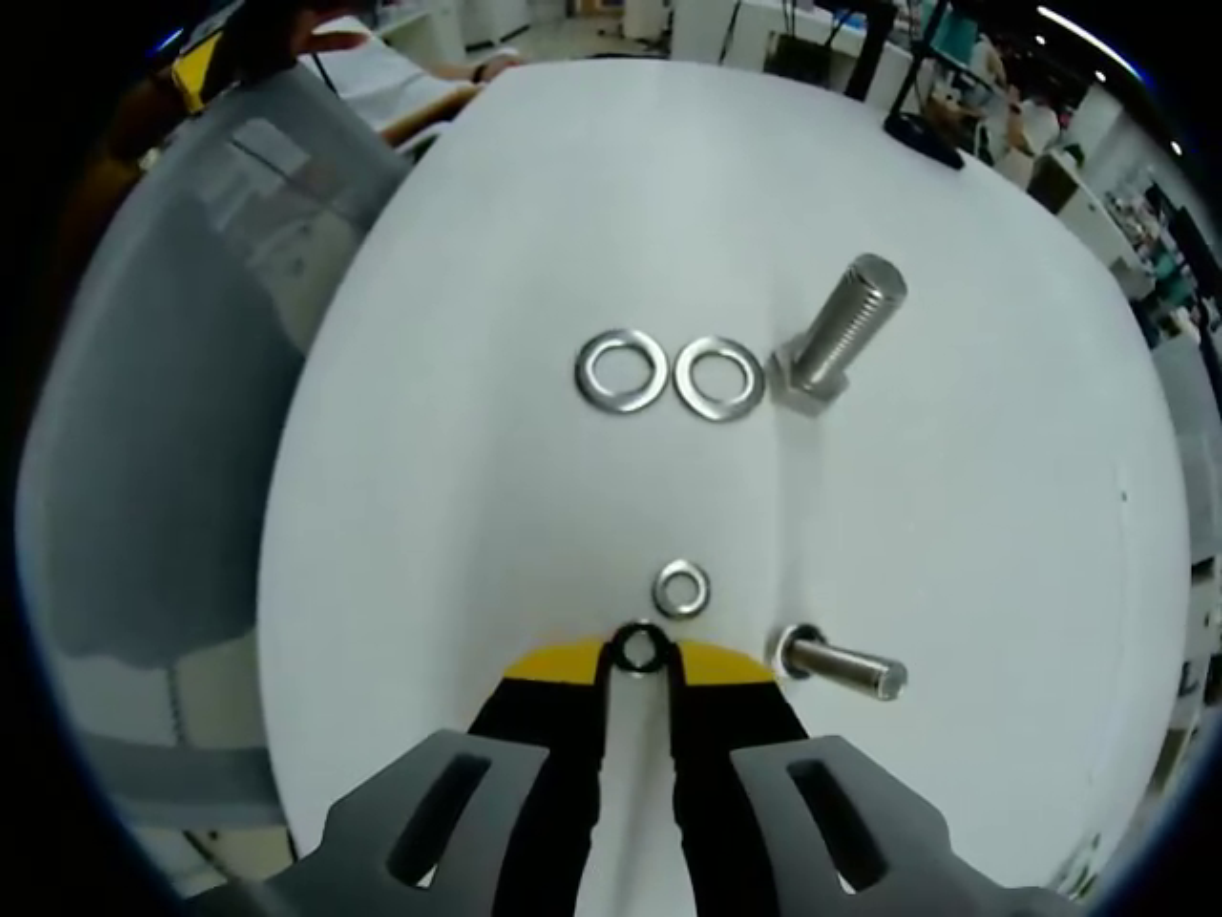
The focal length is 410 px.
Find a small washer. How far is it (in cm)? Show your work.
Position in the image: (682, 591)
Endpoints: (652, 589), (709, 589)
Size in pixels = 709 − 652 = 57 px
True size ≈ 1.9 cm
Distance = focal length × true size / size in pixels = 410 × 1.9 / 57 = 13.7 cm
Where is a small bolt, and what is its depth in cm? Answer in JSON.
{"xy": [839, 665], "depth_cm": 8.2}
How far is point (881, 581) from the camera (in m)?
0.12
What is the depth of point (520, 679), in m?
0.08
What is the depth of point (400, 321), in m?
0.16
